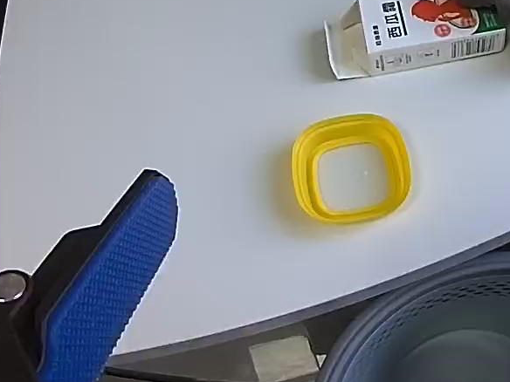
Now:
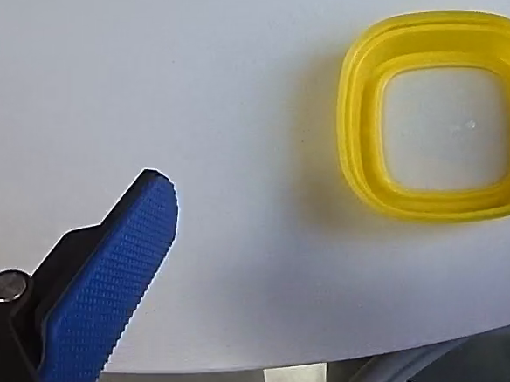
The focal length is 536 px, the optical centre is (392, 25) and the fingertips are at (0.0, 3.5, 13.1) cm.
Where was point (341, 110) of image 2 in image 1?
[295, 176]
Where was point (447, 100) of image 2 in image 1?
[353, 162]
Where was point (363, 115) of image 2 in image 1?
[308, 177]
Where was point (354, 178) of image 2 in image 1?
[308, 209]
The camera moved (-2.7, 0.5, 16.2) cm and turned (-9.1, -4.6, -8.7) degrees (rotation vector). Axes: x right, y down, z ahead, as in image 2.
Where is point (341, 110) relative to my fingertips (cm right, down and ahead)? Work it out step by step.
Match in image 1: (295, 176)
Lens distortion: too large to triangulate
Depth by eye ≈ 16.9 cm
Right of the camera = (x − centre x) × depth / focal length = (341 − 392) × 16.9 / 536 = -1.6 cm
Down from the camera = (y − centre y) × depth / focal length = (110 − 25) × 16.9 / 536 = 2.7 cm
Offset = (right, down, depth) − fingertips = (-1.6, 2.7, 16.9) − (0.0, 3.5, 13.1) = (-1.6, -0.8, 3.8) cm
Between the fingers? no
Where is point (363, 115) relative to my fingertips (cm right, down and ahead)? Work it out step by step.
Match in image 1: (308, 177)
Lens distortion: too large to triangulate
Depth by eye ≈ 17.7 cm
Right of the camera = (x − centre x) × depth / focal length = (363 − 392) × 17.7 / 536 = -1.0 cm
Down from the camera = (y − centre y) × depth / focal length = (115 − 25) × 17.7 / 536 = 3.0 cm
Offset = (right, down, depth) − fingertips = (-1.0, 3.0, 17.7) − (0.0, 3.5, 13.1) = (-1.0, -0.5, 4.6) cm
Between the fingers? no
